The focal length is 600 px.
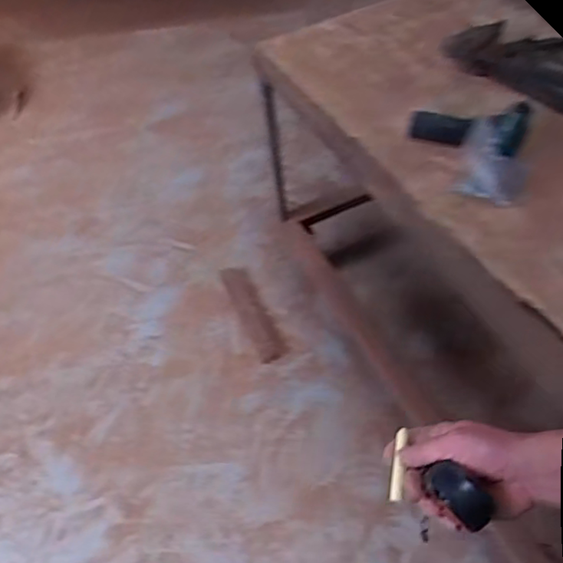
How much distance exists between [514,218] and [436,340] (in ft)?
2.203

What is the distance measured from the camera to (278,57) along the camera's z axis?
1.257 meters

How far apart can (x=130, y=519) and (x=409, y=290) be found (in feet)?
3.006

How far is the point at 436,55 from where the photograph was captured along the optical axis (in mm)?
1276

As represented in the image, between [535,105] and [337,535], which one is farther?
[337,535]

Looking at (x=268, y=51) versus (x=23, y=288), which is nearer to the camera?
(x=268, y=51)

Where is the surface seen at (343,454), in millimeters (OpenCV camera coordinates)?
(151, 423, 1472)

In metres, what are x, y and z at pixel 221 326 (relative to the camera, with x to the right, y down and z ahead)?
(-0.176, 0.131, 1.757)

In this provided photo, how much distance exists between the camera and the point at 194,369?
1685 millimetres

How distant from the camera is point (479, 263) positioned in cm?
89.2

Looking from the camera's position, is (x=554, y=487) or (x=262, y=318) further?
(x=262, y=318)

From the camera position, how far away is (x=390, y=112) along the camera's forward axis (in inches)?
44.58

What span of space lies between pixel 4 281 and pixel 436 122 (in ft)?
4.891

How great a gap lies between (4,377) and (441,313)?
1.217m

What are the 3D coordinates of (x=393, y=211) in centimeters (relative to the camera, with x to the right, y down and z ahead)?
(21.9, -13.8, 118.1)

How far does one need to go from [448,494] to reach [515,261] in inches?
18.32

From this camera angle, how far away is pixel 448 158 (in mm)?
1059

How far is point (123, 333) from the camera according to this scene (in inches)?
69.65

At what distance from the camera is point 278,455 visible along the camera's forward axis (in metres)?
1.468

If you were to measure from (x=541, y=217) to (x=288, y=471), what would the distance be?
852 mm

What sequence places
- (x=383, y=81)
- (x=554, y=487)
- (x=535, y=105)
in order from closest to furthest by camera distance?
(x=554, y=487)
(x=535, y=105)
(x=383, y=81)

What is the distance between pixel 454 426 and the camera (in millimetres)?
557

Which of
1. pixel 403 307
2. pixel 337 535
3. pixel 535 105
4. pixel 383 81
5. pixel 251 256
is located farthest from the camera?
pixel 251 256
